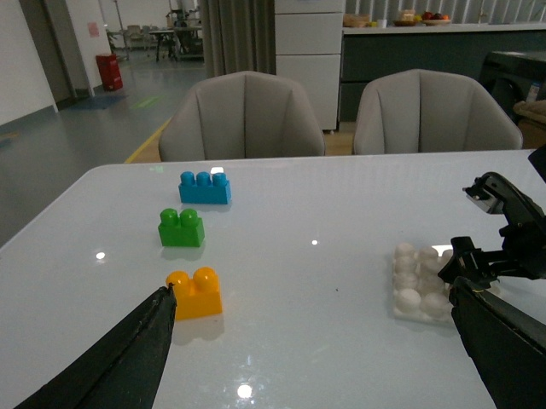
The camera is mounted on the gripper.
Measured sideways from the fingers, the position of the yellow block @ (194, 292) is 10.1 centimeters to the left.
To line the gripper up with the yellow block @ (194, 292) in its own frame, it must move 21.9 centimeters down.
